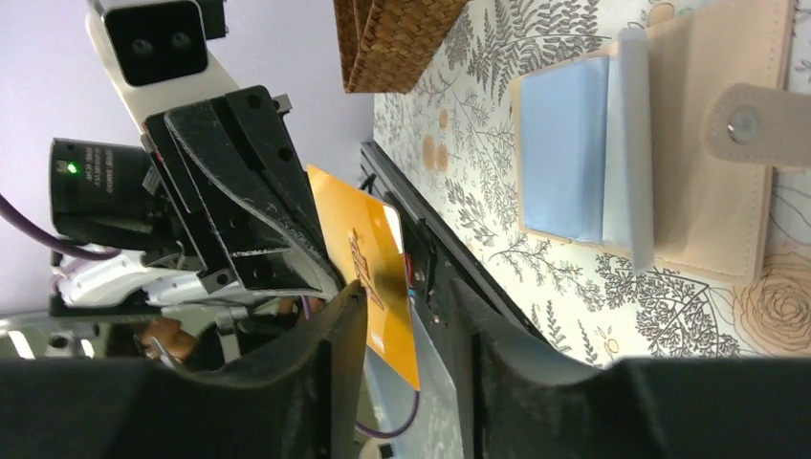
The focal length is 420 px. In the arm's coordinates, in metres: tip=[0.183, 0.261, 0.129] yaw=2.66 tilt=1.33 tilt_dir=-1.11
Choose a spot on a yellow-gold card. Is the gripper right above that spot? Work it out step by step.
Yellow-gold card: at (361, 229)
Going straight down, the gripper lands at: (638, 256)
Gap right in the image ≈ -0.002 m
Gap up in the image ≈ 0.021 m
Image right, in the arm's axes = (cos(yaw), sin(yaw)) = (cos(2.66), sin(2.66)) = (-0.886, 0.463)
Image up, in the arm's axes = (-sin(yaw), cos(yaw)) = (-0.463, -0.886)
Move = gap right × image right + gap up × image up = -0.002 × (-0.886, 0.463) + 0.021 × (-0.463, -0.886) = (-0.008, -0.020) m
Target = tip + move = (0.183, 0.261) + (-0.008, -0.020) = (0.175, 0.241) m
Distance to move = √((-0.008)² + (-0.020)²) = 0.022 m
Lined up (within 0.02 m)? 0.022 ≥ 0.02, so no
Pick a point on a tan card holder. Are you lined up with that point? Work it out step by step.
Tan card holder: at (731, 128)
Going straight down, the gripper lands at: (638, 256)
Gap right in the image ≈ 0.045 m
Gap up in the image ≈ 0.055 m
Image right, in the arm's axes = (cos(yaw), sin(yaw)) = (cos(2.66), sin(2.66)) = (-0.886, 0.463)
Image up, in the arm's axes = (-sin(yaw), cos(yaw)) = (-0.463, -0.886)
Move = gap right × image right + gap up × image up = 0.045 × (-0.886, 0.463) + 0.055 × (-0.463, -0.886) = (-0.065, -0.028) m
Target = tip + move = (0.183, 0.261) + (-0.065, -0.028) = (0.118, 0.233) m
Distance to move = √((-0.065)² + (-0.028)²) = 0.071 m
Lined up (within 0.02 m)? 0.071 ≥ 0.02, so no
